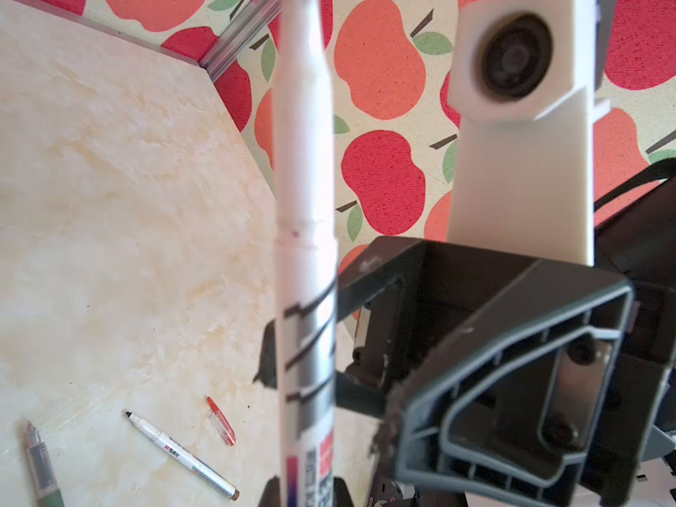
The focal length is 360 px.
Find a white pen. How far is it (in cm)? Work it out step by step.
Pixel: (157, 437)
Endpoints: (124, 412), (237, 497)
Apparent size = √((237 - 124)² + (497 - 412)²) = 141 px
Physical size ≈ 13.2 cm
Depth = focal length × physical size / apparent size = 360 × 13.2 / 141 = 33.7 cm
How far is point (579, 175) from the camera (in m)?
0.115
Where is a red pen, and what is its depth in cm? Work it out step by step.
Pixel: (215, 414)
Endpoints: (205, 399), (234, 444)
Apparent size = √((234 - 205)² + (444 - 399)²) = 54 px
Physical size ≈ 5.4 cm
Depth = focal length × physical size / apparent size = 360 × 5.4 / 54 = 36.0 cm
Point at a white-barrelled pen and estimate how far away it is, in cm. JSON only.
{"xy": [305, 201], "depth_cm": 5.1}
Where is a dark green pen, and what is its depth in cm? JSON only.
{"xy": [49, 498], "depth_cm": 23.2}
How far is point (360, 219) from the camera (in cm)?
72.2
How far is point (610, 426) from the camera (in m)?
0.110
